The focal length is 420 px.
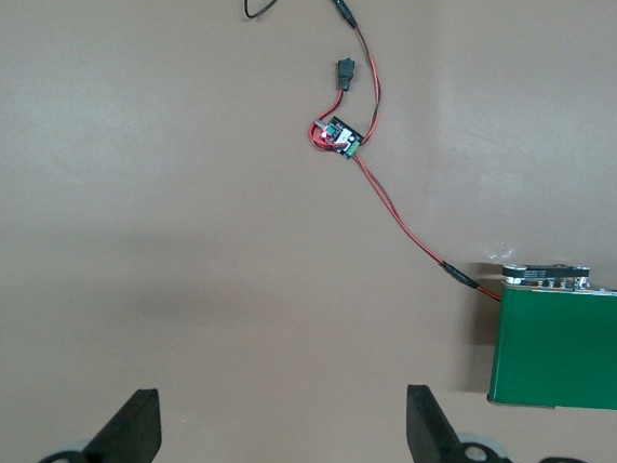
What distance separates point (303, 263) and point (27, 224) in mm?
387

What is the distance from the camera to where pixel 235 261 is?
582 mm

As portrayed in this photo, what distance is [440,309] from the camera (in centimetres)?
58.2

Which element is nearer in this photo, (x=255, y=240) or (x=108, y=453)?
(x=108, y=453)

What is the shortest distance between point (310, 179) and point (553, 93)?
0.337 m

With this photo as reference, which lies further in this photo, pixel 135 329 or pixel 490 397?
pixel 135 329

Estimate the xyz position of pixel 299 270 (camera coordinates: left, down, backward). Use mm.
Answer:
(12, 55, -581)

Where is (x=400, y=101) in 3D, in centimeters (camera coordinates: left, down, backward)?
(-12.1, -17.1, -55.0)

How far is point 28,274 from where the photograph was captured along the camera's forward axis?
589 mm

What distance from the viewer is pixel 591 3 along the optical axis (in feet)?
1.737

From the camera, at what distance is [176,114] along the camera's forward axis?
1.834 ft

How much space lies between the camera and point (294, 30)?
21.37 inches

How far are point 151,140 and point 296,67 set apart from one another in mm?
215

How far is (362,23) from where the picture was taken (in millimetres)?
539

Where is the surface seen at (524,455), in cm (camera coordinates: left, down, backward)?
(-31.8, 33.0, -60.2)

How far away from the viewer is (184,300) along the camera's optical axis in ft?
1.934

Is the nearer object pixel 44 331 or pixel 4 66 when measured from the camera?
pixel 4 66

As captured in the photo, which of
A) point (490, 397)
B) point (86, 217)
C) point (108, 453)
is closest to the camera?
point (108, 453)

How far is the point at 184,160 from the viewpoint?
56.7cm

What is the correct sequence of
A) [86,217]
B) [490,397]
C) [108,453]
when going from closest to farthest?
[108,453] → [490,397] → [86,217]

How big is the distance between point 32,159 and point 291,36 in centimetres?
38.6

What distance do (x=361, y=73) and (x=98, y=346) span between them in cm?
52.8

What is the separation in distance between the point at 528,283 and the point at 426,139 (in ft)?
0.740
